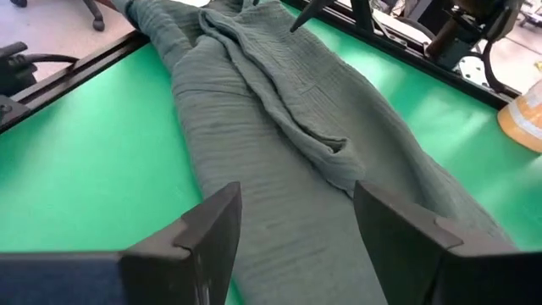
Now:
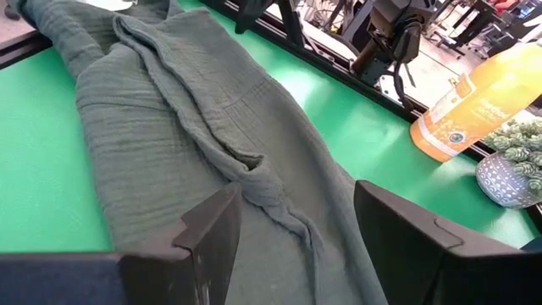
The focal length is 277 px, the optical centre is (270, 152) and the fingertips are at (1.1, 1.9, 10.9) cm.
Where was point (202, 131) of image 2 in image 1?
[285, 116]
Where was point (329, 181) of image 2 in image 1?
[415, 167]
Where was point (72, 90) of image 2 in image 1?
[169, 80]
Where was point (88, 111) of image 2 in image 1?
[183, 97]
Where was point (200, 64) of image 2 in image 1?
[275, 53]
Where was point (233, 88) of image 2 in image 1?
[307, 75]
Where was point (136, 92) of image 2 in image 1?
[223, 79]
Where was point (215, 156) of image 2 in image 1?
[299, 139]
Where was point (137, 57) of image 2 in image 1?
[221, 47]
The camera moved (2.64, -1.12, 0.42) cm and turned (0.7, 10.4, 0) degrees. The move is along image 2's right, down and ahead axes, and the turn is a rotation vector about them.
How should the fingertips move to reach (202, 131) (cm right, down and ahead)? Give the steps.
In image 1: (285, 116)
Lens distortion: small
Corrected for the turn = (285, 116) rotated by (-0.7, -10.4, 0) degrees = (235, 119)
Parallax in x = 235 - 202 = 33 px
Pixels from centre = 235 - 270 = -35 px
Depth = (focal length * move right - pixels from centre * move ahead) / parallax = (277 * 2.64 - (-35) * 0.42) / 33 = (731.28 - (-14.7)) / 33 = 745.98 / 33 = 22.6 cm
Right of the camera = (x - centre x) * depth / focal length = (202 - 270) * 22.6 / 277 = -5.5 cm
Down from the camera = (y - centre y) * depth / focal length = (131 - 152) * 22.6 / 277 = -1.7 cm
Offset = (right, down, depth) - fingertips = (-5.5, -1.7, 22.6) - (1.1, 1.9, 10.9) = (-6.6, -3.6, 11.7) cm
If I closed now, would that point be between the fingertips? no
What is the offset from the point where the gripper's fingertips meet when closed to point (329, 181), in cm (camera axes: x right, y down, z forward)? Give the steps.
In image 1: (415, 167)
Lens distortion: small
Corrected for the turn = (415, 167) rotated by (-0.7, -10.4, 0) degrees = (356, 169)
Parallax in x = 356 - 329 = 27 px
Pixels from centre = 356 - 270 = 86 px
Depth = (focal length * move right - pixels from centre * move ahead) / parallax = (277 * 2.64 - 86 * 0.42) / 27 = (731.28 - 36.12) / 27 = 695.16 / 27 = 25.7 cm
Right of the camera = (x - centre x) * depth / focal length = (329 - 270) * 25.7 / 277 = 5.5 cm
Down from the camera = (y - centre y) * depth / focal length = (181 - 152) * 25.7 / 277 = 2.7 cm
Offset = (right, down, depth) - fingertips = (5.5, 2.7, 25.7) - (1.1, 1.9, 10.9) = (4.4, 0.8, 14.8) cm
If I closed now, would that point be between the fingertips? no
